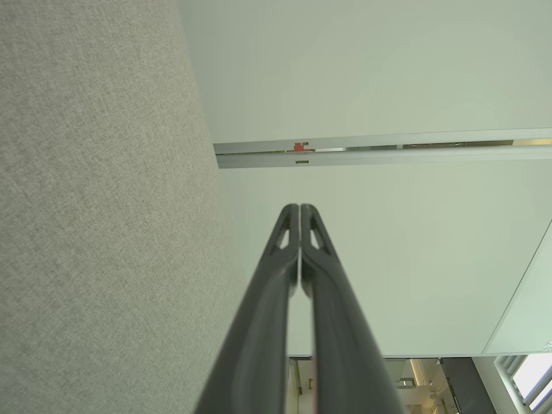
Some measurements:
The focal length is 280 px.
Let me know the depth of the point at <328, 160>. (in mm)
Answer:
741 mm
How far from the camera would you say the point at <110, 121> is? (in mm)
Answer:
202 mm
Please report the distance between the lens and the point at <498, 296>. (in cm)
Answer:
99.0 cm
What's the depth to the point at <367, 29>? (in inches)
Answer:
22.1 in
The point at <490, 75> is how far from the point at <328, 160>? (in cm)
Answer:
41.6 cm
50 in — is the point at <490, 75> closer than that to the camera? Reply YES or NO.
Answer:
YES
